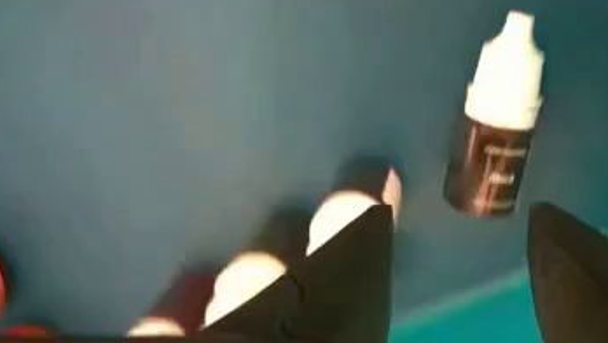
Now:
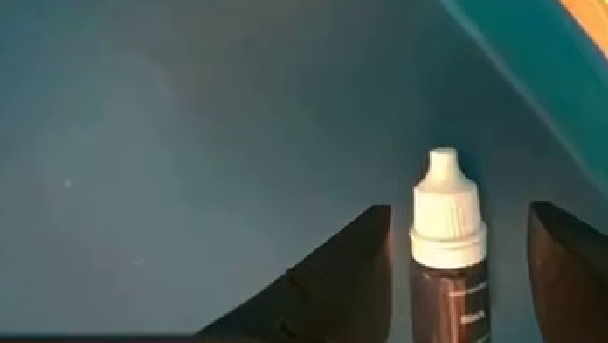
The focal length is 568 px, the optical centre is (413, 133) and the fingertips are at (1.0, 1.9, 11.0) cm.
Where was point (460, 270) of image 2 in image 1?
[506, 131]
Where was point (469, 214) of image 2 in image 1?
[530, 80]
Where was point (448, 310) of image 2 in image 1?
[483, 167]
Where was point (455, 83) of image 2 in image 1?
out of view
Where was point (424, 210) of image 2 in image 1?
[488, 67]
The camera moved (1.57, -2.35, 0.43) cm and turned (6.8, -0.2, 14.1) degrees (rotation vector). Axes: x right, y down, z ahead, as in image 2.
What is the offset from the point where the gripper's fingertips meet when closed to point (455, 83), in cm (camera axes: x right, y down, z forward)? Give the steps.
Match in image 1: out of view, so can't triangulate
Estimated depth: about 13.1 cm
Right of the camera = (x - centre x) * depth / focal length = (455 - 413) * 13.1 / 568 = 1.0 cm
Down from the camera = (y - centre y) * depth / focal length = (83 - 133) * 13.1 / 568 = -1.2 cm
From the fingertips = (right, down, depth) - fingertips = (1.0, -1.2, 13.1) - (1.0, 1.9, 11.0) = (0.0, -3.1, 2.1) cm
Between the fingers? no
